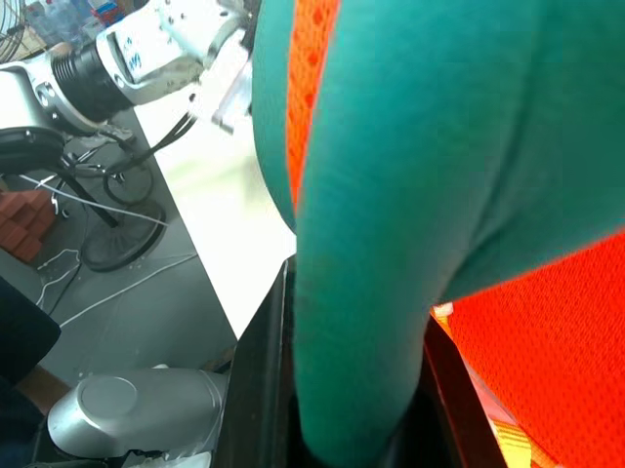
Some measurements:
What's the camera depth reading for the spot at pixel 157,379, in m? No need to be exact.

0.39 m

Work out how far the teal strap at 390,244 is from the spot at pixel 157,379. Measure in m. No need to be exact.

0.40 m

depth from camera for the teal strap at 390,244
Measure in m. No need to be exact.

0.05 m

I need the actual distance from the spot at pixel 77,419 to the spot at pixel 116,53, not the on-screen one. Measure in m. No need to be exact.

0.31 m

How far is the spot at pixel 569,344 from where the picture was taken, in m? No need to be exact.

0.13 m

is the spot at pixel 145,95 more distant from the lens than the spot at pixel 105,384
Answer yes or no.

No

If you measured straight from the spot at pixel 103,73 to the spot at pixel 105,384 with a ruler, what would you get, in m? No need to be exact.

0.28 m

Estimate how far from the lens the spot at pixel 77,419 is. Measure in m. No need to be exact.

0.34 m

